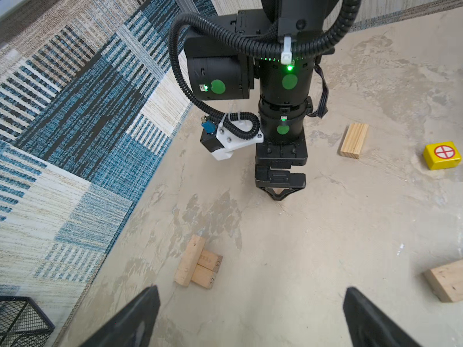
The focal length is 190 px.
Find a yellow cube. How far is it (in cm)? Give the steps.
Pixel: (442, 157)
Edge pixels: (440, 143), (444, 168)
Apparent size = sqrt((444 - 440)**2 + (168 - 143)**2) = 25 px
Actual size ~ 3.2 cm
Distance = focal length * actual size / apparent size = 190 * 3.2 / 25 = 24.3 cm
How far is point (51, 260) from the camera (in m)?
0.42
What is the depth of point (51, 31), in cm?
39.2
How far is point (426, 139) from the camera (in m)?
0.30
